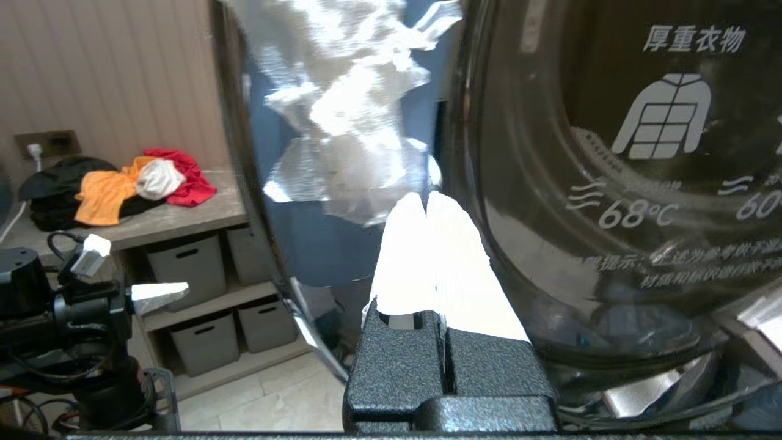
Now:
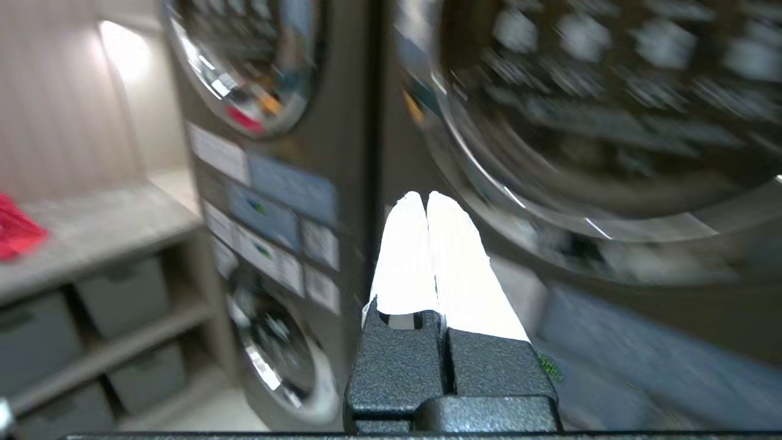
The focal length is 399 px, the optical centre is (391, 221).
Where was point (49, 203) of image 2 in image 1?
[220, 168]
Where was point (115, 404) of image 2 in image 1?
[240, 335]
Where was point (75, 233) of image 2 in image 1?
[233, 193]
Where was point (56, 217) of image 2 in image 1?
[223, 180]
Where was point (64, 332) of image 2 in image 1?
[215, 268]
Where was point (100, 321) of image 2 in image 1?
[240, 266]
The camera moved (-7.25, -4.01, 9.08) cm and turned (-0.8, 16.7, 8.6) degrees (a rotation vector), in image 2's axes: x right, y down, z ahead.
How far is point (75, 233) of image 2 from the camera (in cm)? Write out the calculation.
In image 1: (233, 193)
Lens distortion: small
Without the rotation = (233, 193) rotated by (0.8, -16.7, -8.6) degrees = (73, 220)
Disparity in y = 220 - 233 = -13 px
Pixels from centre = 220 - 221 = -1 px
Depth = (focal length * move down - pixels from centre * move ahead) / disparity = (399 * (-4.01) - (-1) * 9.08) / (-13) = (-1599.99 - (-9.08)) / (-13) = -1590.91 / (-13) = 122.4 cm
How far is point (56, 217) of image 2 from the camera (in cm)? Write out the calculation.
In image 1: (223, 180)
Lens distortion: small
Without the rotation = (223, 180) rotated by (0.8, -16.7, -8.6) degrees = (56, 206)
Disparity in y = 206 - 217 = -11 px
Pixels from centre = 206 - 221 = -15 px
Depth = (focal length * move down - pixels from centre * move ahead) / disparity = (399 * (-4.01) - (-15) * 9.08) / (-11) = (-1599.99 - (-136.2)) / (-11) = -1463.79 / (-11) = 133.1 cm
